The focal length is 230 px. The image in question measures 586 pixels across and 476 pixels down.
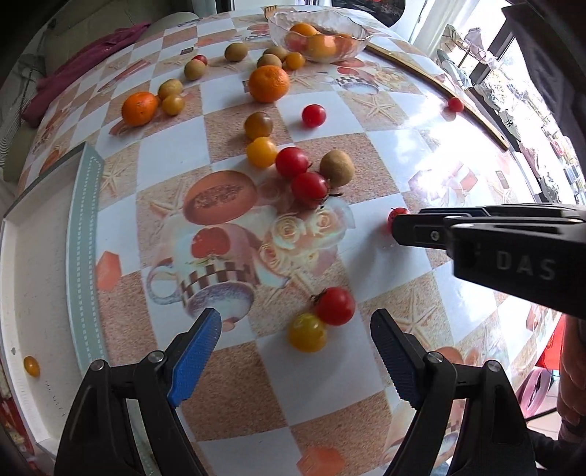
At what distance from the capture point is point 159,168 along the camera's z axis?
149mm

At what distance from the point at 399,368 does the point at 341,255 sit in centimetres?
8.0

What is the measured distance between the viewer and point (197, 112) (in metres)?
0.17

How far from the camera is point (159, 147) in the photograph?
15.5 centimetres

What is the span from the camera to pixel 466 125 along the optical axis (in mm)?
198

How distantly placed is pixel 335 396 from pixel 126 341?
14.4cm

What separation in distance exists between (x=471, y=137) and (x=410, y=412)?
30.3cm

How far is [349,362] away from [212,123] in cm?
20.9

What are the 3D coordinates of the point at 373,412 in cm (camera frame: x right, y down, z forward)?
(5.2, 10.7, 11.4)

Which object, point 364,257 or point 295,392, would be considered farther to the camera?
point 364,257

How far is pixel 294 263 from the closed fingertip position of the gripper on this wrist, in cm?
2.8

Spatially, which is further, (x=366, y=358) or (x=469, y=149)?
(x=469, y=149)

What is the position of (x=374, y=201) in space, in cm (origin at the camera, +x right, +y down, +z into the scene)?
(5.7, -3.5, 15.3)

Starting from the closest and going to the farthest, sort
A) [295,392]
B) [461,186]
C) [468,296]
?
[295,392] < [468,296] < [461,186]

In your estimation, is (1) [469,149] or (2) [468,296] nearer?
(2) [468,296]

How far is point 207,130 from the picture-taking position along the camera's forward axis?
0.16 m

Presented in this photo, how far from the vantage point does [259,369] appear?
0.391 ft

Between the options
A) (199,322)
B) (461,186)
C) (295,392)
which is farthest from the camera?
(461,186)

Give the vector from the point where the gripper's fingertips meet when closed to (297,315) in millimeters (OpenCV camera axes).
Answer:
(2, 4, -1)

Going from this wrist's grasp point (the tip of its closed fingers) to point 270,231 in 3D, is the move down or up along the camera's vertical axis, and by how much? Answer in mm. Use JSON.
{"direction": "up", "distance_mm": 47}

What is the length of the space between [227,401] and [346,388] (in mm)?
74

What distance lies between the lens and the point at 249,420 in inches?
4.30

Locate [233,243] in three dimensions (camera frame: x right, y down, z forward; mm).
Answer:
(-38, -4, 138)

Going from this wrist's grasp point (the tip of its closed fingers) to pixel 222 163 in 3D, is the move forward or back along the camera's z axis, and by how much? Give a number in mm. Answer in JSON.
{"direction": "forward", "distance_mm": 22}

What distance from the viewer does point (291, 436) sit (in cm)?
10.8

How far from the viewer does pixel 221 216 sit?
0.14m

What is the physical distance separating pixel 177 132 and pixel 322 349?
20.5cm
